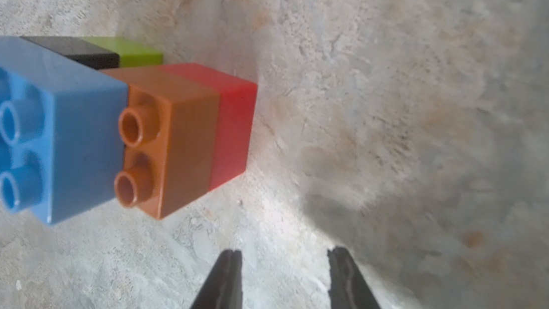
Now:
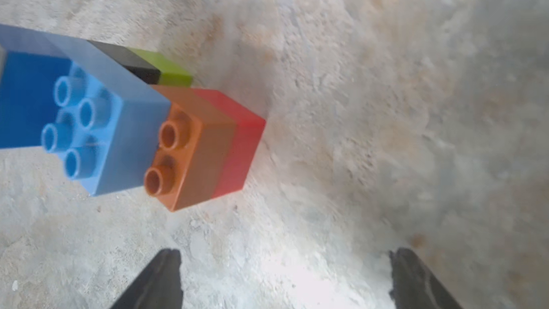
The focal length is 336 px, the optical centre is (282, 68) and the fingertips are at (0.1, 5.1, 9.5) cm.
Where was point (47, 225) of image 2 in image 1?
[38, 225]
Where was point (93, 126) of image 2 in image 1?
[21, 137]
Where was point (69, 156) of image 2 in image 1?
[4, 184]
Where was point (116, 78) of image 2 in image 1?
[46, 70]
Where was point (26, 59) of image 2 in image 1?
out of view
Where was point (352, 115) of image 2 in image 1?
[378, 86]
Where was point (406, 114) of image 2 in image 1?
[452, 81]
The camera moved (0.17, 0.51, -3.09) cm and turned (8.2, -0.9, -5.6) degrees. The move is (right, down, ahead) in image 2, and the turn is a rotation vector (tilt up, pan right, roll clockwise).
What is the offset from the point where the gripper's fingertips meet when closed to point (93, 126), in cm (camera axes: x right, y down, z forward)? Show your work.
Match in image 1: (21, 137)
Lens distortion: small
Corrected for the turn = (21, 137) rotated by (-8.2, 0.9, 5.6) degrees = (13, 161)
Parallax in x = 13 - 93 = -80 px
Pixels from centre = 13 - 282 = -269 px
Depth = (focal length × move right - pixels from centre × move ahead) / parallax = (336 × 0.17 - (-269) × (-3.09)) / (-80) = (57.12 - 831.21) / (-80) = -774.09 / (-80) = 9.7 cm
Right of the camera ≈ -5.4 cm
Down from the camera ≈ 1.5 cm
From the fingertips = (right, down, depth) - fingertips = (-5.4, 1.5, 9.7) - (0.1, 5.1, 9.5) = (-5.5, -3.6, 0.2) cm
Would the fingertips close on that exact spot? no
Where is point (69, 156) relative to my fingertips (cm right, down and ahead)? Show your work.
Match in image 1: (4, 184)
Lens distortion: small
Corrected for the turn = (4, 184) rotated by (-8.2, 0.9, 5.6) degrees = (-15, 209)
Parallax in x = -15 - 69 = -84 px
Pixels from centre = -15 - 282 = -297 px
Depth = (focal length × move right - pixels from centre × move ahead) / parallax = (336 × 0.17 - (-297) × (-3.09)) / (-84) = (57.12 - 917.73) / (-84) = -860.61 / (-84) = 10.2 cm
Right of the camera ≈ -6.5 cm
Down from the camera ≈ 2.5 cm
From the fingertips = (right, down, depth) - fingertips = (-6.5, 2.5, 10.2) - (0.1, 5.1, 9.5) = (-6.6, -2.6, 0.7) cm
Would the fingertips close on that exact spot? no
